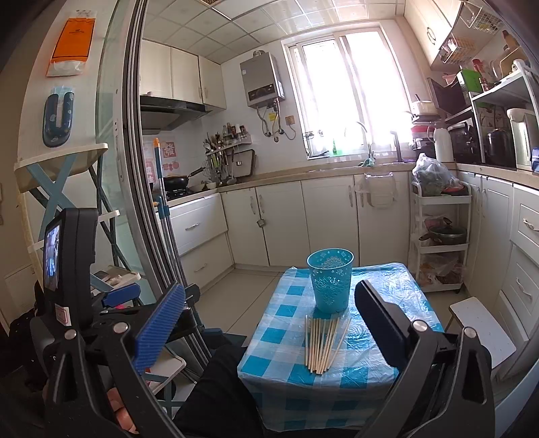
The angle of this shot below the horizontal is 12 degrees.
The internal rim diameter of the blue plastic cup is 5 inches.
